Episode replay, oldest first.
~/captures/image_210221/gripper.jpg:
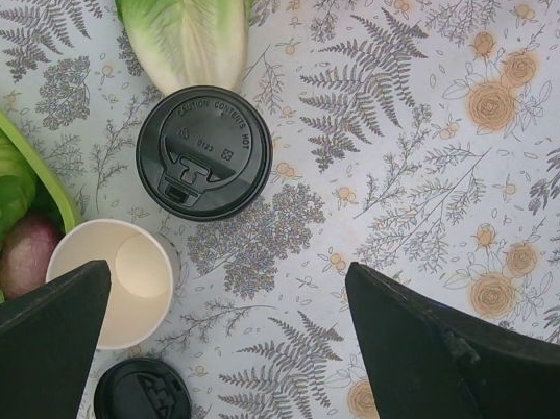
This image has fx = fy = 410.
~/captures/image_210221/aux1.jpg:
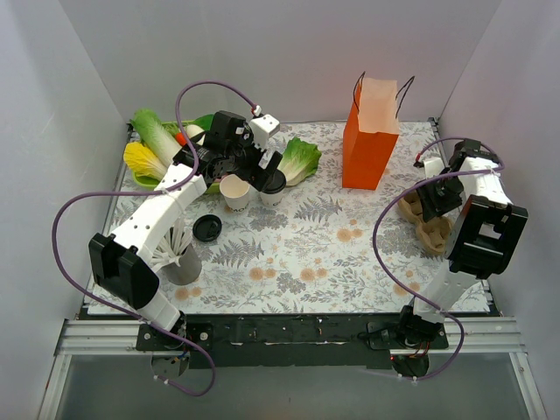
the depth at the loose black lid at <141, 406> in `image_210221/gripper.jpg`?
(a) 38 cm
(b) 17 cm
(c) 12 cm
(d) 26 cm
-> a
